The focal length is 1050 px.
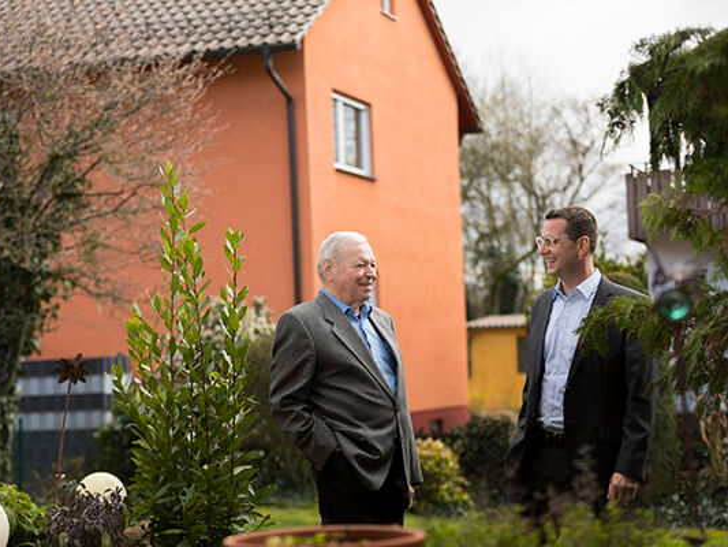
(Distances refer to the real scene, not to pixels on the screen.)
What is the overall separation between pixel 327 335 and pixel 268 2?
11.7 m

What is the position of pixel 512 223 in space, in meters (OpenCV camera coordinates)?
(4.93, -1.65, 34.90)

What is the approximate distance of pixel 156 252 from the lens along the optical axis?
11.9 m

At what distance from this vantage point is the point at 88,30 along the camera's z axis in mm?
11351

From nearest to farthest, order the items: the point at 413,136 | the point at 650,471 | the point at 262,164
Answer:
the point at 650,471
the point at 262,164
the point at 413,136

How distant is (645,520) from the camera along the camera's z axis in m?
3.06

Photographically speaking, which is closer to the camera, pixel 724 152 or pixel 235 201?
pixel 724 152

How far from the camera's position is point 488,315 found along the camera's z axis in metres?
37.1

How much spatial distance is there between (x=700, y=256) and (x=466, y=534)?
3.85 feet

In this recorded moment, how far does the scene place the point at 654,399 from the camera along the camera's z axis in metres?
4.56

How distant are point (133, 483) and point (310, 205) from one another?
976cm

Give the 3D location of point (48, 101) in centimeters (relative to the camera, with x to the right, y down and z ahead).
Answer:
(-308, -167, 1024)

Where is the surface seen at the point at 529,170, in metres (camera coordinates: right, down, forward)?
(5.37, -3.35, 34.28)

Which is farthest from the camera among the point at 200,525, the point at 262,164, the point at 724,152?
the point at 262,164

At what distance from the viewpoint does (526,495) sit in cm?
473

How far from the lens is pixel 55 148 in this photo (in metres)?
10.1

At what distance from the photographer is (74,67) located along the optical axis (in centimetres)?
1060

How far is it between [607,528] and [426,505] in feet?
29.3

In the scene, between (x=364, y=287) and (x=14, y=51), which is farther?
(x=14, y=51)

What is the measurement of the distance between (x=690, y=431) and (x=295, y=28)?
777 cm

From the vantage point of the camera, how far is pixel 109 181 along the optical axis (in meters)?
12.0

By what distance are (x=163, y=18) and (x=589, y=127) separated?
21.2 meters

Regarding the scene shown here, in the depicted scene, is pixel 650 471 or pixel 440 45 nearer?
pixel 650 471
